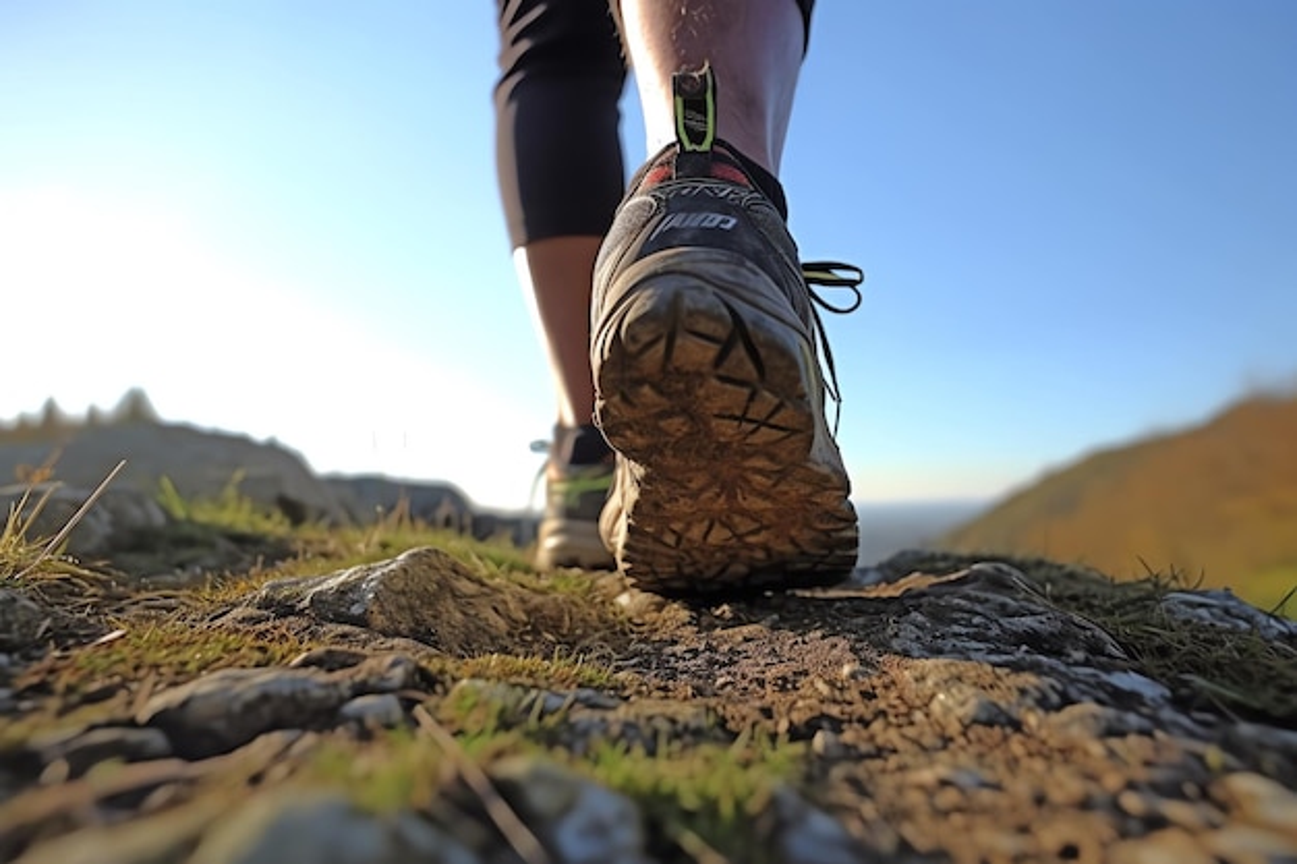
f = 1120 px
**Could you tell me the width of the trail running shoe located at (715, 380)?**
4.6 in

